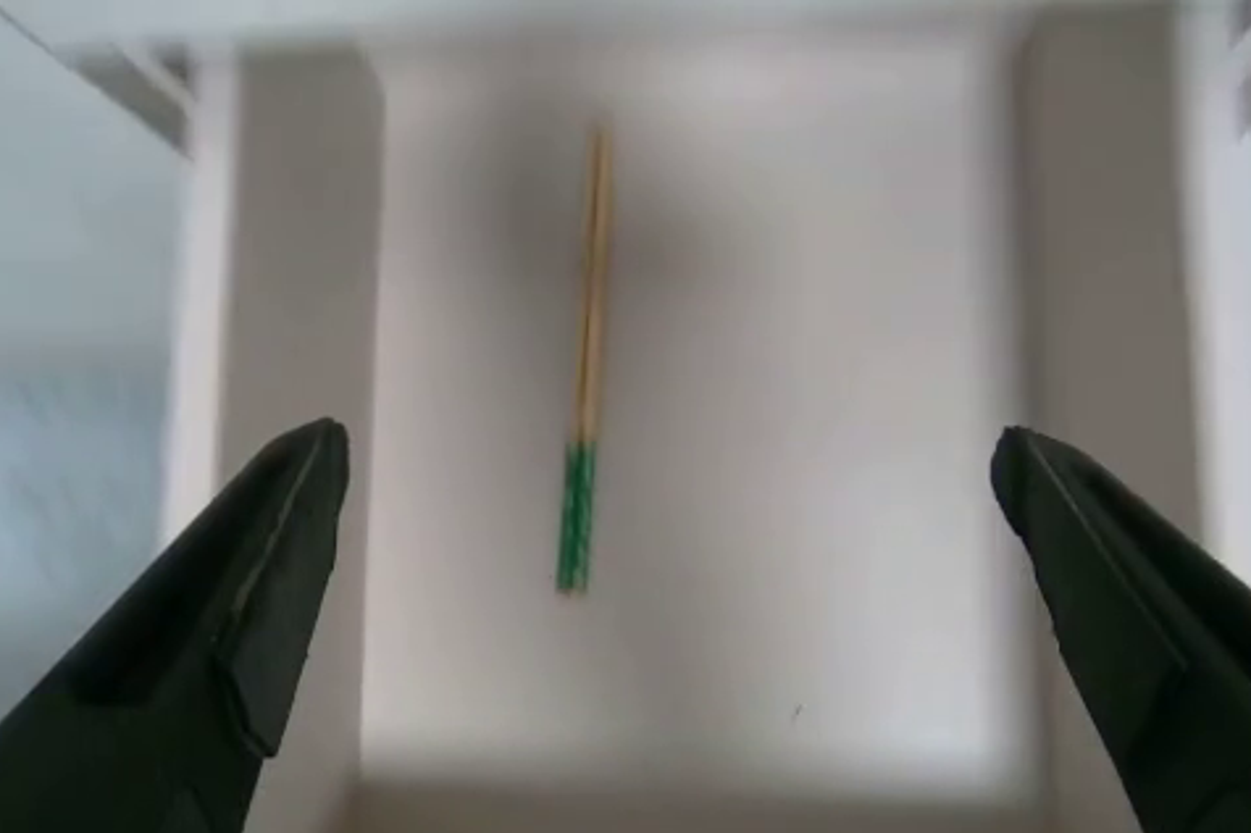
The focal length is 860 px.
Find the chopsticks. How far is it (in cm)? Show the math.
Pixel: (584, 369)
Opposite edges: (570, 593), (607, 124)
Size in the image = sqrt((607 - 570)**2 + (593 - 124)**2) = 470 px
Physical size ~ 23.3 cm
Depth = focal length * physical size / size in the image = 860 * 23.3 / 470 = 42.6 cm
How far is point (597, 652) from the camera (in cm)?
40.5
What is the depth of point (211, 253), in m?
0.309
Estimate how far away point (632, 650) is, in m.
0.403
